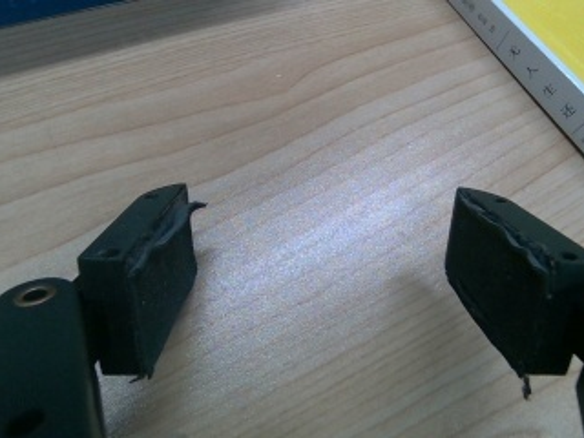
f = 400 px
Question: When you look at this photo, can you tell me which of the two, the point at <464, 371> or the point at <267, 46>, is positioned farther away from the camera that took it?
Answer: point at <267, 46>

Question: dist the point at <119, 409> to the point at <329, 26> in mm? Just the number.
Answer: 148

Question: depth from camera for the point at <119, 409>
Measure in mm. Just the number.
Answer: 89

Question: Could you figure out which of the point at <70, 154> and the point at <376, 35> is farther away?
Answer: point at <376, 35>

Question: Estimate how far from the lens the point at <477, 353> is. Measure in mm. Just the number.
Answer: 104

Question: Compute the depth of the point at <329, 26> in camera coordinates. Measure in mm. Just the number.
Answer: 157

